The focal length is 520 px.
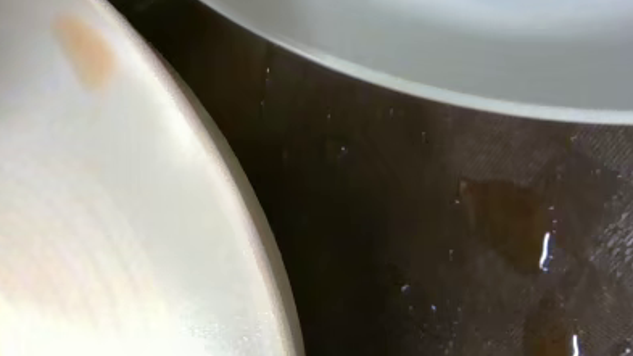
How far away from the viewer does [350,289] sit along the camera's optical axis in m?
0.095

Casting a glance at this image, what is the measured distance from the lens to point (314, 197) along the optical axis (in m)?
0.096

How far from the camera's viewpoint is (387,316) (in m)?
0.093

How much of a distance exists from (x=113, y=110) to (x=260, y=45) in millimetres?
30

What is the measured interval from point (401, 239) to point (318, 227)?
0.015 metres

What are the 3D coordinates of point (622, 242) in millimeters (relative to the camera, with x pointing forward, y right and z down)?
(80, 47, 10)

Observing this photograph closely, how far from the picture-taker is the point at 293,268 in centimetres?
9.8

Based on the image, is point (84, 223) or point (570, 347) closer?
point (570, 347)

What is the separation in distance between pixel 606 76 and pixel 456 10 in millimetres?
24

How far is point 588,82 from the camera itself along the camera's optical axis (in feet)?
0.238

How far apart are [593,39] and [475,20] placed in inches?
0.65

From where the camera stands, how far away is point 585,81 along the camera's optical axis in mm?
73

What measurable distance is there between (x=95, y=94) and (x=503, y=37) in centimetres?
7.2

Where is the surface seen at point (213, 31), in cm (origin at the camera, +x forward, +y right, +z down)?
(9.7, -1.9, -2.7)

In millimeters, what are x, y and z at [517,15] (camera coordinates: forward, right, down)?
(80, 30, -24)

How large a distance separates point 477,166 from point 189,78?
2.12 inches

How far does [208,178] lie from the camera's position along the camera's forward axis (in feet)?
0.307

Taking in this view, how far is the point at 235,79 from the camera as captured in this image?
97mm

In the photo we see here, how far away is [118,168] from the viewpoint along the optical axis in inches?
3.93

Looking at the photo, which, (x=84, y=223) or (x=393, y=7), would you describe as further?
(x=84, y=223)
